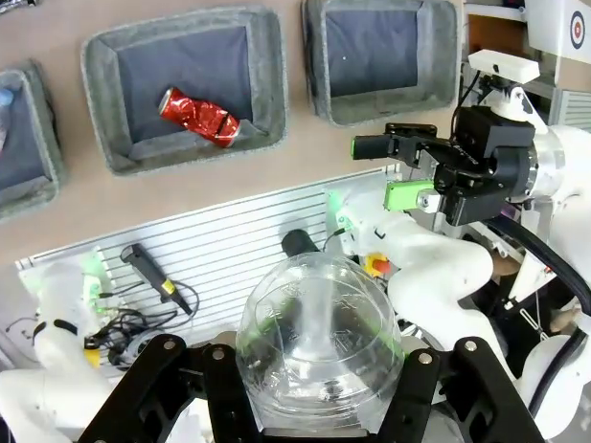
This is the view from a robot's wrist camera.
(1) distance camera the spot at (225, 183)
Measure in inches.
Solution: About 24.9 in.
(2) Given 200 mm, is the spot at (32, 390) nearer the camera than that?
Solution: No.
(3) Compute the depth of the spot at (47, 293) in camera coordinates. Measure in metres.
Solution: About 0.548 m.
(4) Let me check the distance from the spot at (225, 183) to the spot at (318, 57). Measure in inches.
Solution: About 11.1 in.
